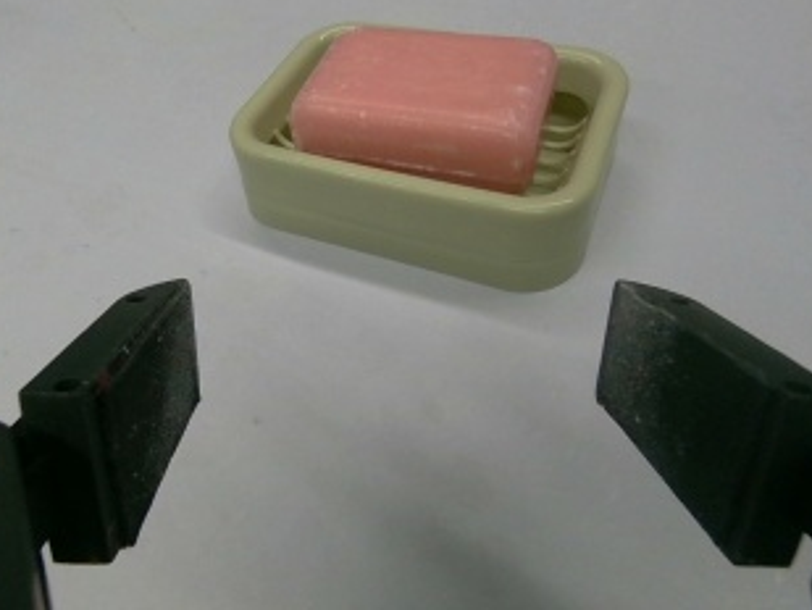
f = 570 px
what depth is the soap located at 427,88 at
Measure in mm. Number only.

172

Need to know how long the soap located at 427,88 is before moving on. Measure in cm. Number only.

7.4

